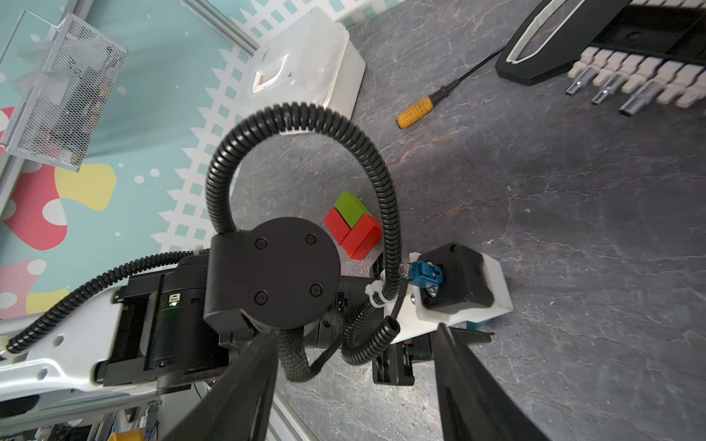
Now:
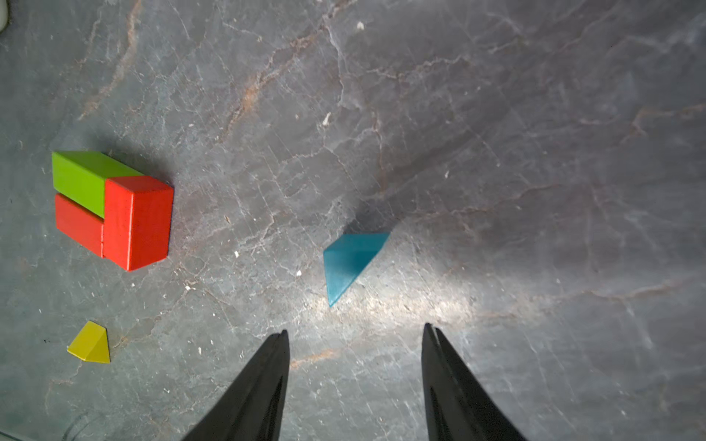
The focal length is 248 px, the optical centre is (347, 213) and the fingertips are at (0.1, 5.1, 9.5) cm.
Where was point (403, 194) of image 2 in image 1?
[520, 300]
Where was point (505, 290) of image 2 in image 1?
[569, 388]
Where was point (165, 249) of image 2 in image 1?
[364, 256]
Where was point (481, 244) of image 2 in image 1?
[561, 352]
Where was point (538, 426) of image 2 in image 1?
out of view
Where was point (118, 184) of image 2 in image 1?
[369, 219]
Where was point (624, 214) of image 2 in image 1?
[665, 384]
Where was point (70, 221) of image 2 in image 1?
[333, 222]
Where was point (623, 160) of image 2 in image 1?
[671, 352]
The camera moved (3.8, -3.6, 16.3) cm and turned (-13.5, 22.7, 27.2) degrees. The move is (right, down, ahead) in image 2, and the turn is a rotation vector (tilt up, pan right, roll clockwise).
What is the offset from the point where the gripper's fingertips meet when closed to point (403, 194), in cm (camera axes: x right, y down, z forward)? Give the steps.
Same point in image 1: (520, 300)
Lens distortion: small, but non-square pixels can throw off triangulation
Estimated depth: about 13.9 cm
Right of the camera = (x - centre x) * depth / focal length = (403 - 347) * 13.9 / 248 = 3.1 cm
Down from the camera = (y - centre y) * depth / focal length = (194 - 213) * 13.9 / 248 = -1.1 cm
Offset = (right, down, depth) - fingertips = (3.1, -1.1, 13.9) - (0.1, 5.1, 9.5) = (3.0, -6.2, 4.4) cm
Is that point where the fingertips would close? no
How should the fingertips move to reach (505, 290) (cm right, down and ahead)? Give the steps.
Same point in image 1: (569, 388)
Lens distortion: small, but non-square pixels can throw off triangulation
Estimated depth: about 13.0 cm
Right of the camera: about 8.3 cm
Down from the camera: about 3.8 cm
Offset = (right, down, depth) - fingertips = (8.3, 3.8, 13.0) - (0.1, 5.1, 9.5) = (8.2, -1.3, 3.5) cm
Is that point where the fingertips would close? no
